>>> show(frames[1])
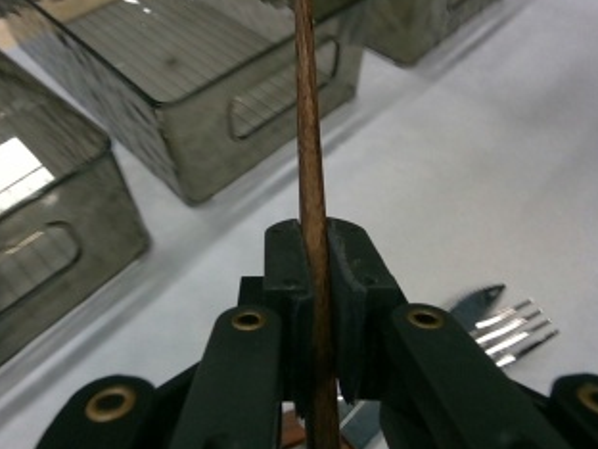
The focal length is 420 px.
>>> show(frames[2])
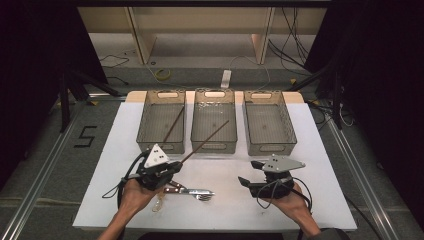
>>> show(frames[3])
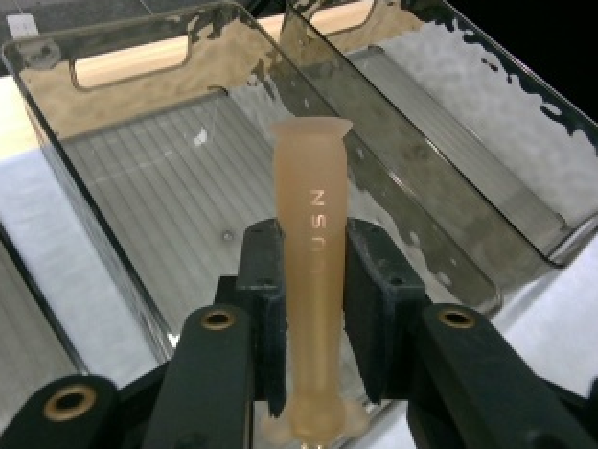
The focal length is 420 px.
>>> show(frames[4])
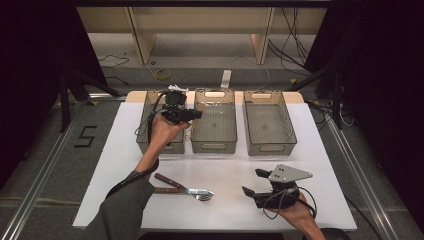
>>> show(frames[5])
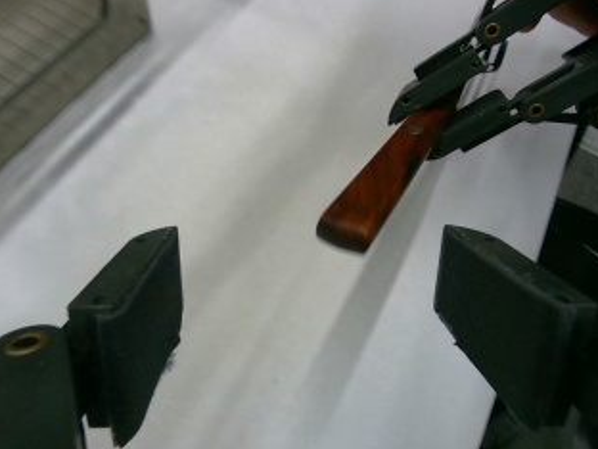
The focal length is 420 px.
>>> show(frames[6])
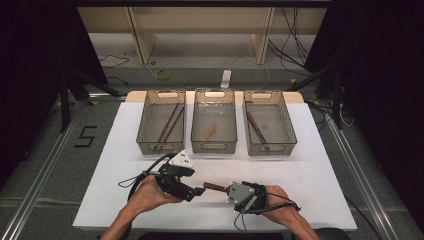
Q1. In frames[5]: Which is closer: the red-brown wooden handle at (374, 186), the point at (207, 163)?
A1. the red-brown wooden handle at (374, 186)

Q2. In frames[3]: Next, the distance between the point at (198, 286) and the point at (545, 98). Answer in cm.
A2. ~31.0 cm

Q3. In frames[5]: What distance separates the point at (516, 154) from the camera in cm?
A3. ~24.9 cm

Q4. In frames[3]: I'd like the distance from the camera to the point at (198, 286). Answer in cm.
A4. ~25.3 cm

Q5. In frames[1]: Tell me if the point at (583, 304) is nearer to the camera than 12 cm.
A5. nope

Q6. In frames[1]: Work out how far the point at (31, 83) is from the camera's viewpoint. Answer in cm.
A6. ~19.5 cm

